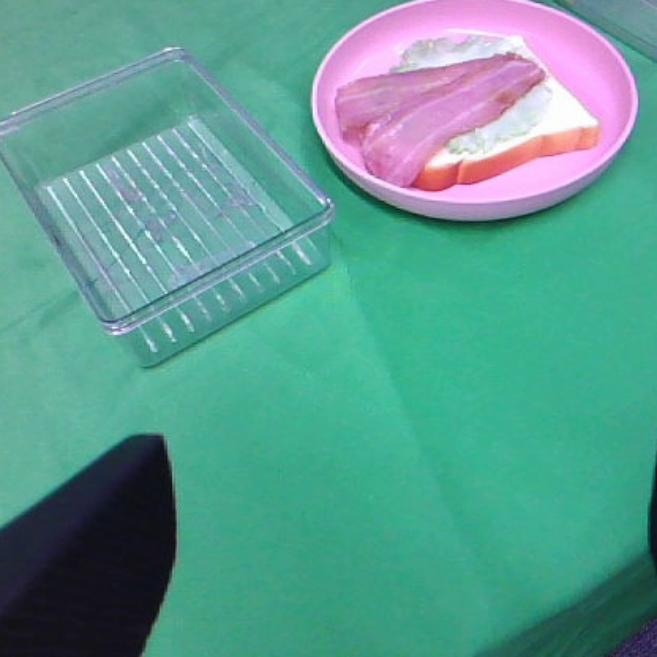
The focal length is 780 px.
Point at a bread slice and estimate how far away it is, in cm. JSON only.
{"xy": [564, 128], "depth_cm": 49.6}
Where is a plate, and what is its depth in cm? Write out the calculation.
Location: (581, 60)
Edges: (313, 107), (637, 107)
Apparent span = 637 - 313 = 324 px
Actual span ≈ 20.7 cm
Distance from the camera = focal length · actual span / apparent span = 780 · 20.7 / 324 = 49.8 cm
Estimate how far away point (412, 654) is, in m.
0.331
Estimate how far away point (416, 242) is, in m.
0.471
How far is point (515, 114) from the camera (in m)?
0.499
